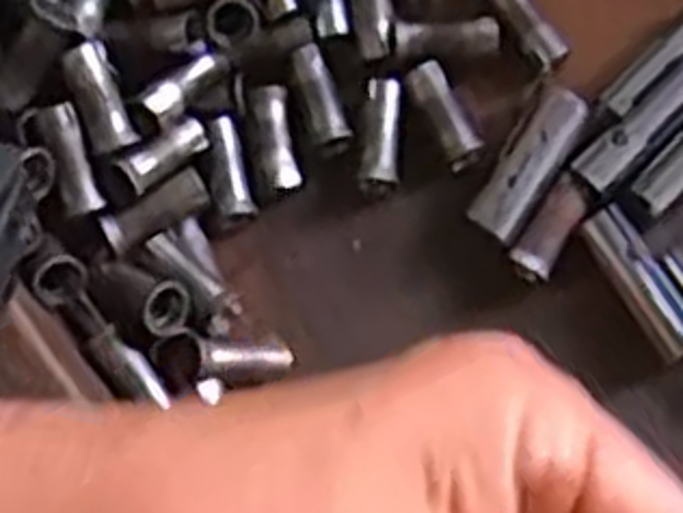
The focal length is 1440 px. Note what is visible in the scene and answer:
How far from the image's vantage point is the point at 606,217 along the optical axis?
0.321 meters

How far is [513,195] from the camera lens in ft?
1.062

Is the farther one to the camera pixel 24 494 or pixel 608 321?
pixel 608 321

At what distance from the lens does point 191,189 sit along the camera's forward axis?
329 mm

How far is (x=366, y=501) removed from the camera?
0.702 feet

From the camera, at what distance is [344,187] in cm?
33.9

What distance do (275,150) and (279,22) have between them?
0.102ft

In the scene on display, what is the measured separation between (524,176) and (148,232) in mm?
86

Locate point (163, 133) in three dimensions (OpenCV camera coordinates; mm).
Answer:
(-40, -28, 327)

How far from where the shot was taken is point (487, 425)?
0.225 m

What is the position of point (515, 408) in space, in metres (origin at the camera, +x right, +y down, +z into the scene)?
(0.027, 0.024, 0.227)

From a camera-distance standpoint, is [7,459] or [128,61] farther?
[128,61]

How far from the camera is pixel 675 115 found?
32.6 centimetres

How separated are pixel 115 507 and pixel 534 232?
5.61 inches

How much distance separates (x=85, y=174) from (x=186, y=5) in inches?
1.76

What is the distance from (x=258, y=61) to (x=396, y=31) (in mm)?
34

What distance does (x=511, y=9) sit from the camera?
1.101 ft

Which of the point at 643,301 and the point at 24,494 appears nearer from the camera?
the point at 24,494

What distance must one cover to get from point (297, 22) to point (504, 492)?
15.4 cm

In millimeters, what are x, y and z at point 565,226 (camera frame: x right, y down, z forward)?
(51, -7, 324)

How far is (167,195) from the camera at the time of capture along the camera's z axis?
0.326 metres
